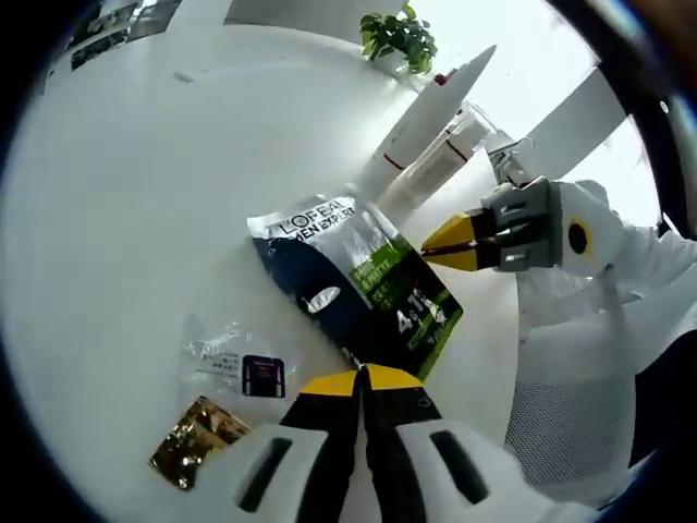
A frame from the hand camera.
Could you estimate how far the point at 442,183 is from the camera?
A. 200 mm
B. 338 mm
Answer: A.
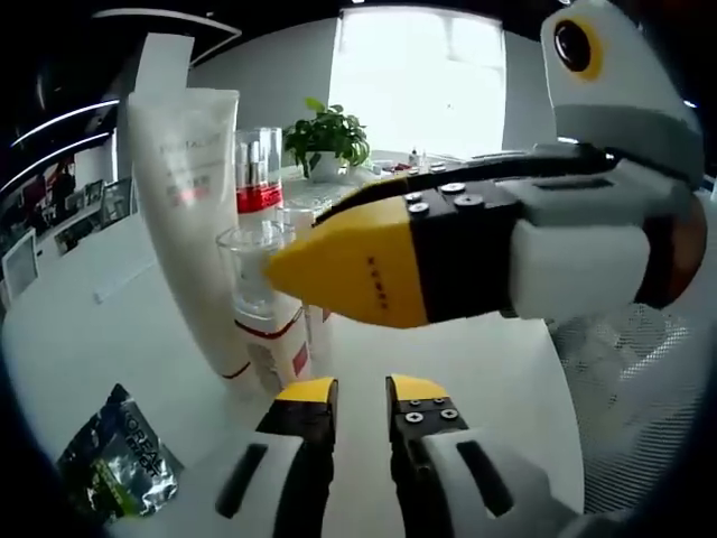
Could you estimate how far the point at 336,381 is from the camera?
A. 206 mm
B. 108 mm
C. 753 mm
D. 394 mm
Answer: B.
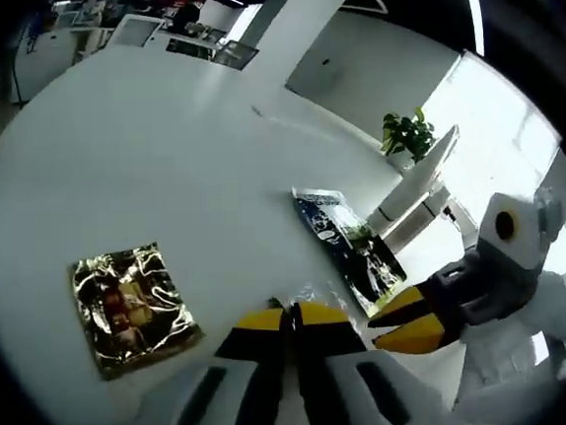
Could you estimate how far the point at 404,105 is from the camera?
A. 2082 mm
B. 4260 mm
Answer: A.
